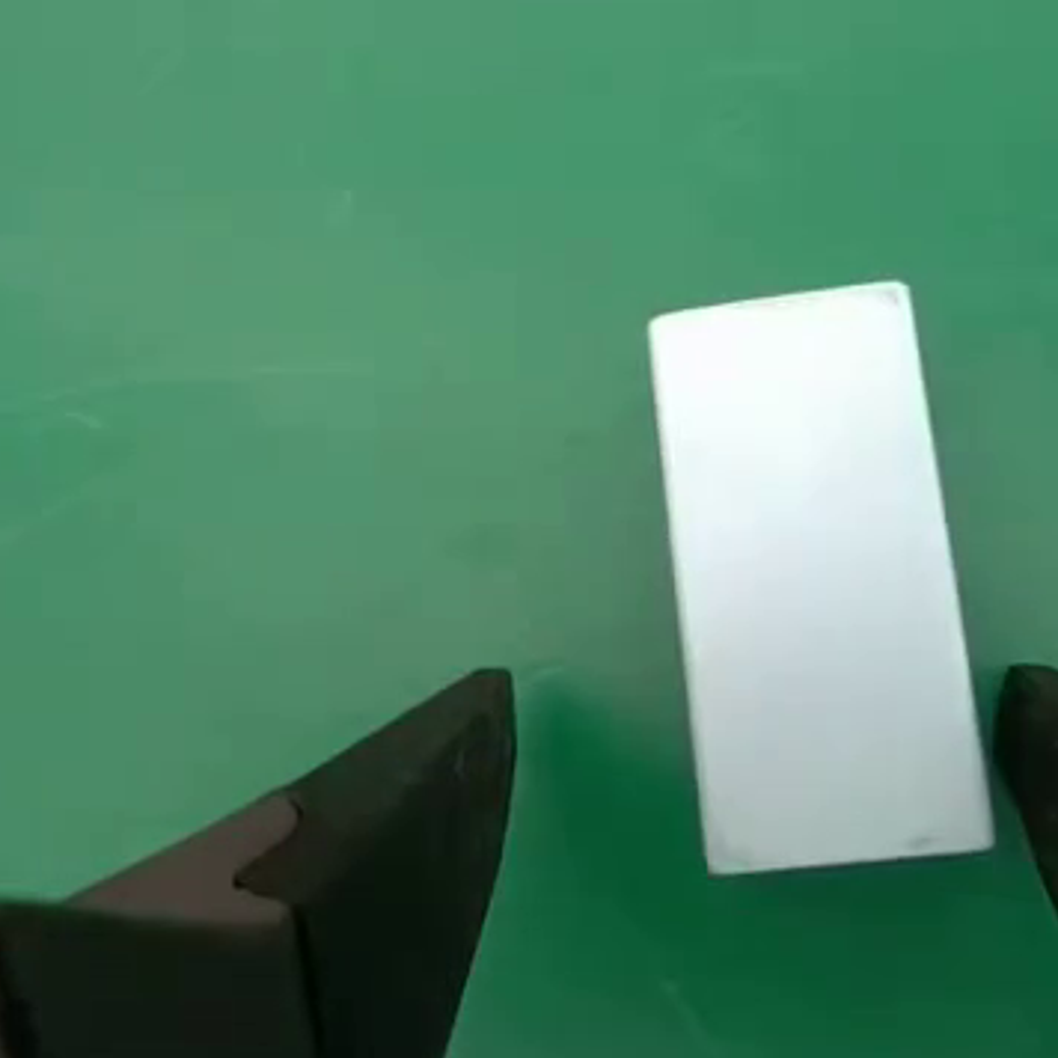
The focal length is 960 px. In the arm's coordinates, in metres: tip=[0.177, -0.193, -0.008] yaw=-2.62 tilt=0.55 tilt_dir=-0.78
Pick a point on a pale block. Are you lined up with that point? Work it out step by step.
Pale block: pixel (815, 575)
Spot straight below the gripper: (757, 703)
Offset right in the picture ≈ 0.007 m
Offset up in the picture ≈ 0.012 m
Picture right, in the arm's axes = (cos(yaw), sin(yaw)) = (cos(-2.62), sin(-2.62)) = (-0.867, -0.498)
Picture up, in the arm's axes = (-sin(yaw), cos(yaw)) = (0.498, -0.867)
Move = offset right × picture right + offset up × picture up = 0.007 × (-0.867, -0.498) + 0.012 × (0.498, -0.867) = (0.000, -0.014) m
Goal = tip + move = (0.177, -0.193) + (0.000, -0.014) = (0.177, -0.207) m
Distance to move = √(0.000² + (-0.014)²) = 0.014 m
Lined up (within 0.02 m)? 0.014 < 0.02, so yes
